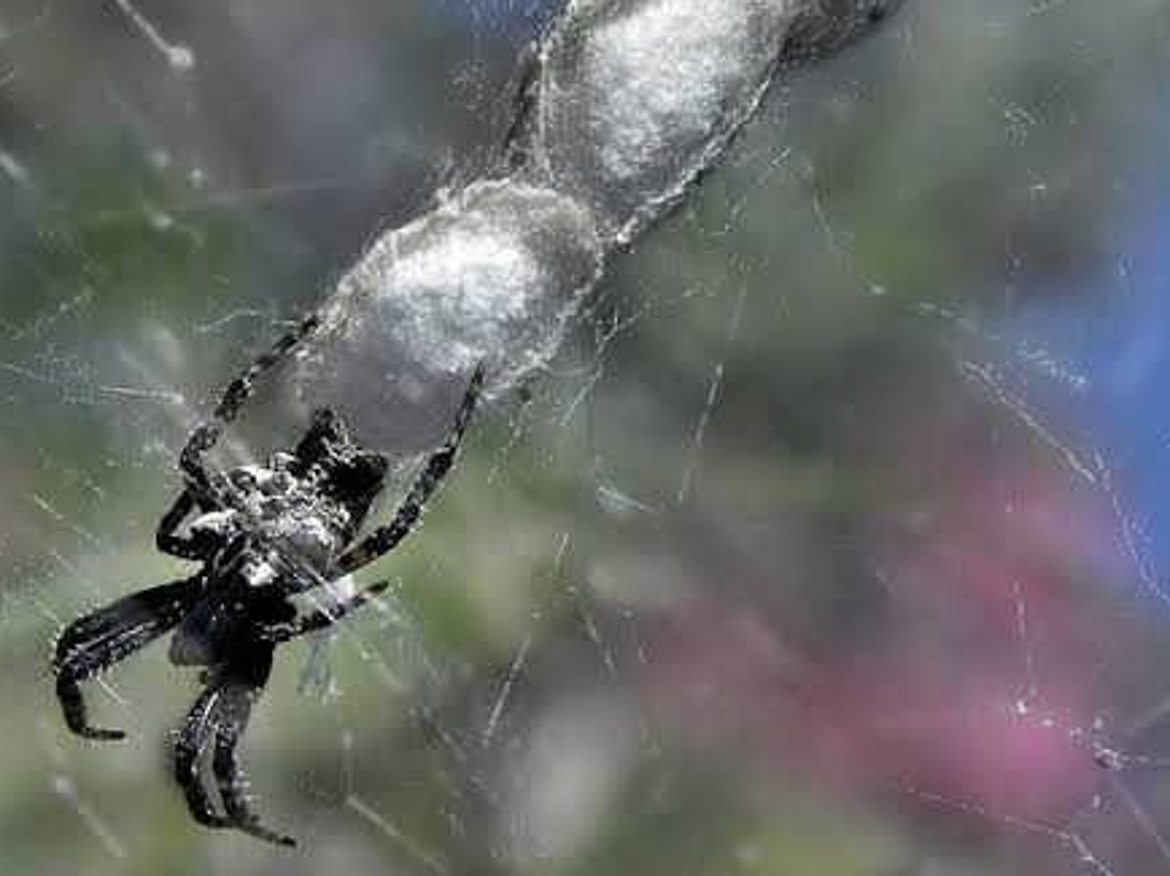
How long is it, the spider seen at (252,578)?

Around 0.022 m long.

